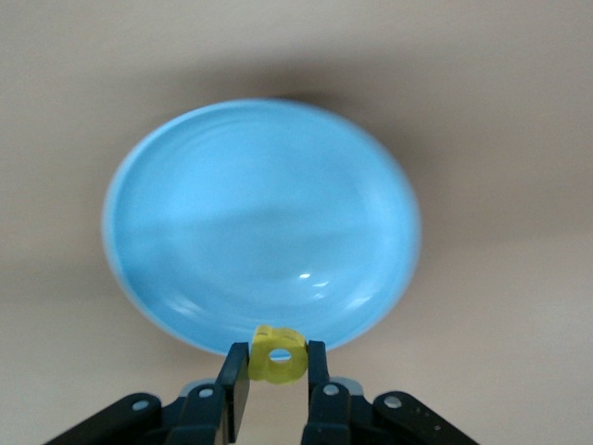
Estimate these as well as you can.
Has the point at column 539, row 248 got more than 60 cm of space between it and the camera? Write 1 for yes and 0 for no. 0
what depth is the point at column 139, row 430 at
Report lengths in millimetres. 103 mm, roughly.
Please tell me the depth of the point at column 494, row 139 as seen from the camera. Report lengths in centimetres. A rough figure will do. Roughly 23 cm.
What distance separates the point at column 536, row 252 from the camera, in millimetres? 273 mm, roughly.
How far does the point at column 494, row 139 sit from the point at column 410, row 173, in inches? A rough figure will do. Roughly 2 in.
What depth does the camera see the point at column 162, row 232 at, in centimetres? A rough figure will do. It's roughly 24 cm from the lens.
